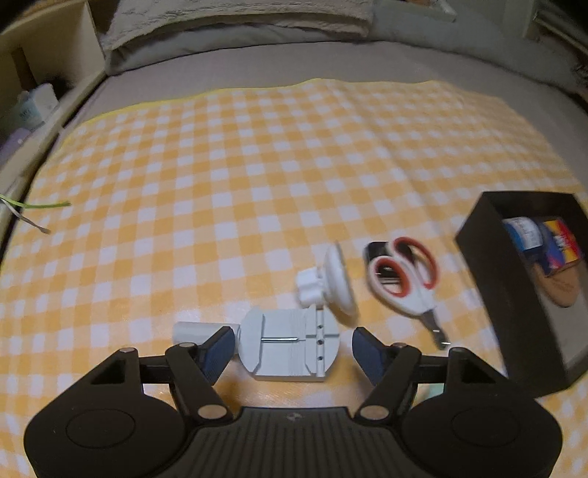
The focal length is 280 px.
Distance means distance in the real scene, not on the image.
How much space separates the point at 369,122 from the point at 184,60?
519 millimetres

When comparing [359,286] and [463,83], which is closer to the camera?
[359,286]

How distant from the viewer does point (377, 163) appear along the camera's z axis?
11.61 inches

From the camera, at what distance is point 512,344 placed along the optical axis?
0.162m

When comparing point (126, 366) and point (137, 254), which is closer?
point (126, 366)

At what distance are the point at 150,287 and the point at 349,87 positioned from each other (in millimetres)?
434

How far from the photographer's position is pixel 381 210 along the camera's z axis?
10.23 inches

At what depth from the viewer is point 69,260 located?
0.217m

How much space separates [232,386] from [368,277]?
0.448ft

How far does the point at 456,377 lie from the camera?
0.069 m

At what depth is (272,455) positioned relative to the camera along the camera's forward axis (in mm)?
45

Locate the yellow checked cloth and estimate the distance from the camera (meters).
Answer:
(256, 165), 0.293 meters

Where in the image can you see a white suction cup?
(331, 282)

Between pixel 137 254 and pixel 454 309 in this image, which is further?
pixel 137 254

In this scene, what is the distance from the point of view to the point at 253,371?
0.143 meters

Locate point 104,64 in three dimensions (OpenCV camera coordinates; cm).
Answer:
(-51.2, -54.2, 45.8)

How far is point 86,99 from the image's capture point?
437mm

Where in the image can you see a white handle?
(200, 332)

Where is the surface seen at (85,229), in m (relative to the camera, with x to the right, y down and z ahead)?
(-0.232, -0.039, 0.239)

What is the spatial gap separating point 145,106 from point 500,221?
52.7cm
